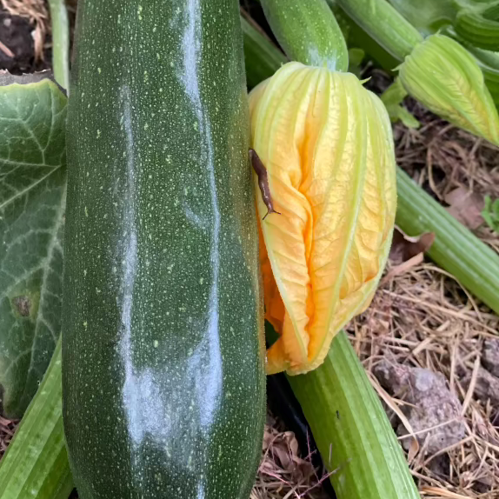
Prompt: What's the biggest dimension of the yellow squash flower seen at 319,204? No need to be exact. Tell me briefly.
Response: Roughly 10 cm at its longest.

Prompt: Estimate the yellow squash flower seen at 319,204's real width, not how big it looks in the image. No need to be exact. Tell me briefly.
Response: Somewhere near 4 cm.

Prompt: Work out how far the yellow squash flower seen at 319,204 is from the rock seen at 424,405. No need to be exact. Tell me briefly.
Response: Straight line: 12 cm.

Prompt: 6.3 cm: is the rock seen at 424,405 wider than that? Return a boolean.
Response: false

Prompt: Depth of the rock seen at 424,405 from the viewer? No need to be exact. Tell me briefly.
Response: 40 cm, roughly.

